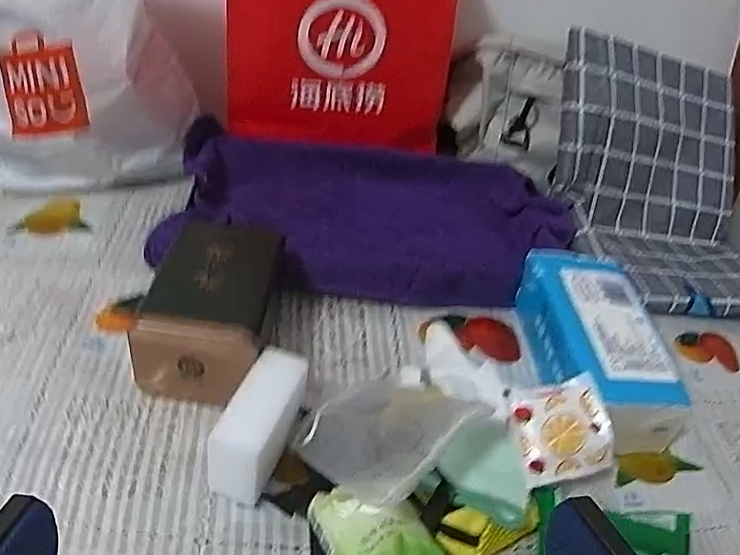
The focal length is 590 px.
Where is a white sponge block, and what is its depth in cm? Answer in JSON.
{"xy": [258, 427], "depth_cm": 30.5}
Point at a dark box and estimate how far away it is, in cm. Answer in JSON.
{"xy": [209, 297], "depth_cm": 36.0}
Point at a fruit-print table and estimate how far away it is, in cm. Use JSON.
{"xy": [85, 435], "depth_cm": 34.9}
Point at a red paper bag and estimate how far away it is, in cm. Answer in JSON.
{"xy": [344, 30], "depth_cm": 51.7}
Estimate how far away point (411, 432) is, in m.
0.29
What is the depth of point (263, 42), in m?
0.53
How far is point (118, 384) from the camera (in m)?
0.38
